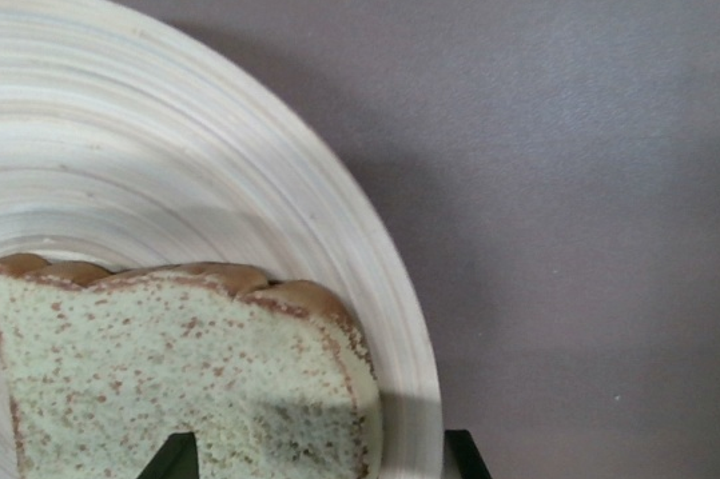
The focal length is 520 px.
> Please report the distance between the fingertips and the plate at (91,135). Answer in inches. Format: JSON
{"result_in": 5.1}
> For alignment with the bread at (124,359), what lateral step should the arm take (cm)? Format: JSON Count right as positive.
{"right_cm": -6.8}
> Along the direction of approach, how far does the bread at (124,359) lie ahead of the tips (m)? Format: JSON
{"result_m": 0.017}
